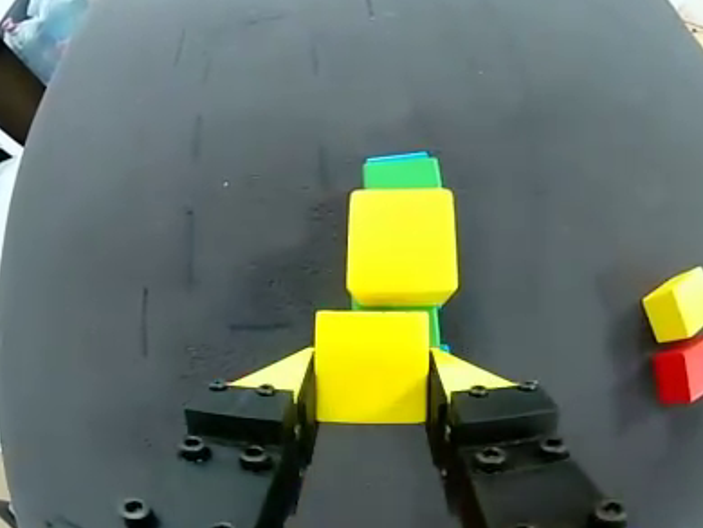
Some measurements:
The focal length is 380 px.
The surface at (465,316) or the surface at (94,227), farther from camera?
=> surface at (94,227)
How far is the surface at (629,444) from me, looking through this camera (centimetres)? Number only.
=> 15.6
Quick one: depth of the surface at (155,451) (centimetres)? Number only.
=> 18.4
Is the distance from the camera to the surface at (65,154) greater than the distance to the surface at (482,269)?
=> yes
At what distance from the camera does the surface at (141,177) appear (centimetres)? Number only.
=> 22.9
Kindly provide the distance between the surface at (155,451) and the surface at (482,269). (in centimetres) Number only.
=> 21.4
